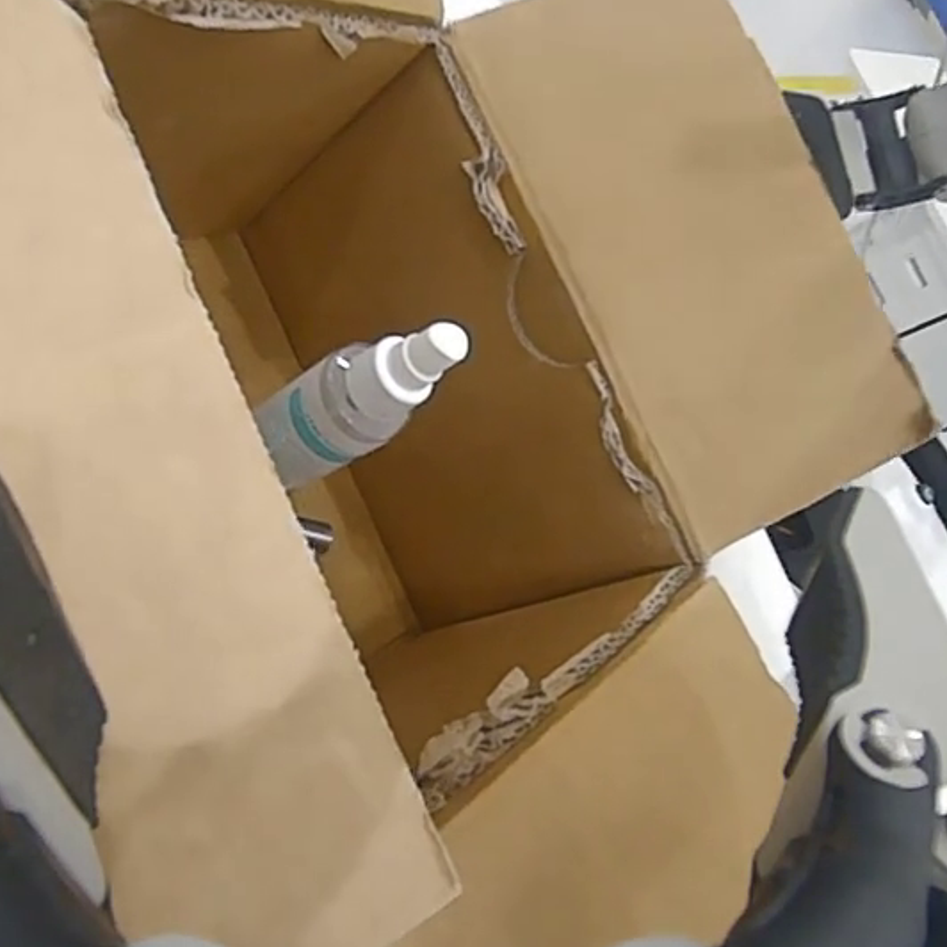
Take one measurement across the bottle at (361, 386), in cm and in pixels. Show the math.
Actual size ≈ 3.7 cm
Endpoints: (340, 349), (392, 438)
Size in the image = √((392 − 340)² + (438 − 349)²) = 103 px
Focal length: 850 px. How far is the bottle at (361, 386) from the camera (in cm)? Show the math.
Depth = focal length × actual size / size in the image = 850 × 3.7 / 103 = 30.5 cm
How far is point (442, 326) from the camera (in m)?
0.289
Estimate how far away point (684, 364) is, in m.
0.328
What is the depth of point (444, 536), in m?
0.389
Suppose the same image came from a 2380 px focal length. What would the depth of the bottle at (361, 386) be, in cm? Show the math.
Depth = focal length × actual size / size in the image = 2380 × 3.7 / 103 = 85.5 cm
